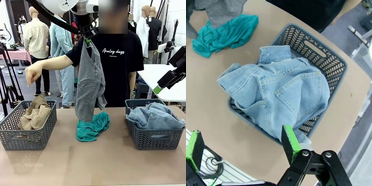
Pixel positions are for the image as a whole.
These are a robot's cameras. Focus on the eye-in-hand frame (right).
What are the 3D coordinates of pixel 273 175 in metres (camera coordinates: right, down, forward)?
(-0.015, 0.282, 0.428)

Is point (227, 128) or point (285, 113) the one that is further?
point (227, 128)

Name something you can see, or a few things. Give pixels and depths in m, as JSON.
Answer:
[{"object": "jeans", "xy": [278, 93], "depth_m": 0.305}]

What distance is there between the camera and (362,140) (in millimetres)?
1419

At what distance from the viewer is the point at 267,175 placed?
425 mm

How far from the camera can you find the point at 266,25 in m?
0.500

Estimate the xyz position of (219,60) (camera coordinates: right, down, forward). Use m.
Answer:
(-0.206, -0.115, 0.456)

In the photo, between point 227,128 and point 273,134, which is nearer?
point 273,134

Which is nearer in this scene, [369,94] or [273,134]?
[273,134]

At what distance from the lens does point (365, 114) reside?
147.9cm

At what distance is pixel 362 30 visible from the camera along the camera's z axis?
168.5 cm

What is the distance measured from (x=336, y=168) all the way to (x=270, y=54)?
12.40 inches

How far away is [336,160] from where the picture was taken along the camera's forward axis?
8.9 cm

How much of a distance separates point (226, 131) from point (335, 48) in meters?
0.518

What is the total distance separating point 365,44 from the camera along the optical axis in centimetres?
161.6

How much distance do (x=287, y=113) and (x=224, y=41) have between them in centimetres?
33.6

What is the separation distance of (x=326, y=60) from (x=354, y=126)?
1.316m

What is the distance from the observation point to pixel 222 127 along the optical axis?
1.401 feet
